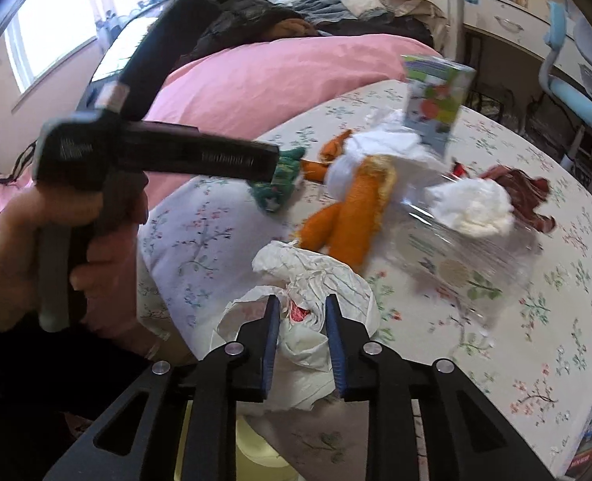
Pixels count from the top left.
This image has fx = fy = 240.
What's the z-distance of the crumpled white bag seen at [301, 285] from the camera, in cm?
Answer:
12.5 cm
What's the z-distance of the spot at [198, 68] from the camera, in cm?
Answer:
45.0 cm
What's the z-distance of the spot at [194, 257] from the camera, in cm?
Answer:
17.9 cm
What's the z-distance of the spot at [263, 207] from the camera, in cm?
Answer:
18.6 cm
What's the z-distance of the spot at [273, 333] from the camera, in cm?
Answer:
9.3 cm
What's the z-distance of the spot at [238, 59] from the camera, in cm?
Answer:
40.7 cm
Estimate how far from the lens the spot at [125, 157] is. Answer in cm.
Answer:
7.4 cm
